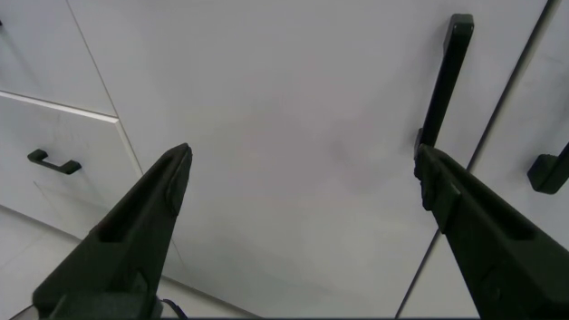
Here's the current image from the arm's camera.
What's the camera depth reading for the plain white cabinet door @ 267,133?

29.9 centimeters

Say the depth of the surface at 103,274.

6.4 centimeters

How much distance lies between the surface at 559,130 and the plain white cabinet door @ 267,133, point to point?

22.8 centimeters

How much is the distance from the surface at 112,240 to the surface at 38,25?

37.6 centimeters

What depth would a depth sensor at the camera report for the surface at 559,130?

20.0 centimeters

If you measured straight from the surface at 566,112 to the surface at 103,274 with a ruler, what would you get?

26.6 centimeters

